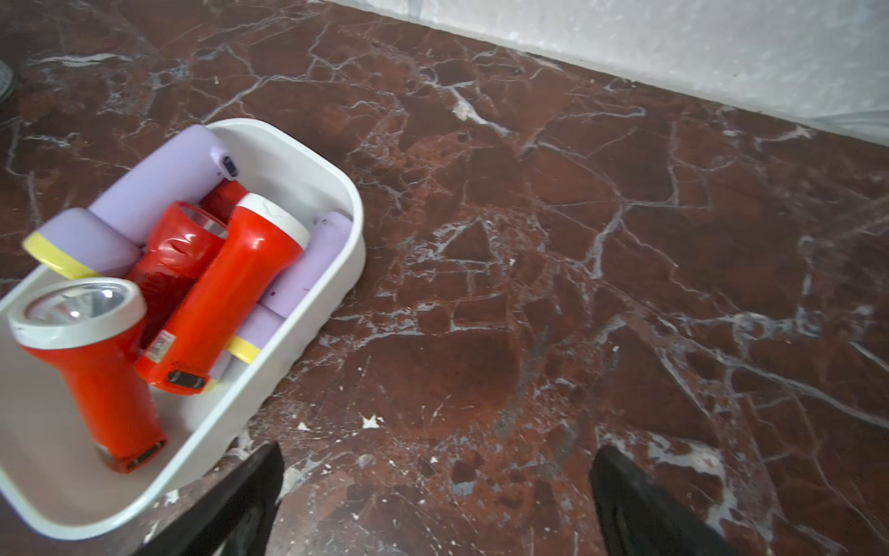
Operator question: how far should I jog the arm left/right and up/down to center on the white storage box at [72, 499] (centimeters)?
Just 20.3 centimeters left and 9.3 centimeters down.
Tell me if the red flashlight at [266, 242] is further right than the fingers. Return a boolean.
False
Along the approach direction, how far is the white storage box at [72, 499] past the fingertips (centimeters)?
Roughly 4.1 centimeters ahead of the tips.
Looking at this wrist-camera photo, should the end effector go up or down to be pointed right at the red flashlight at [266, 242]?
It's up.
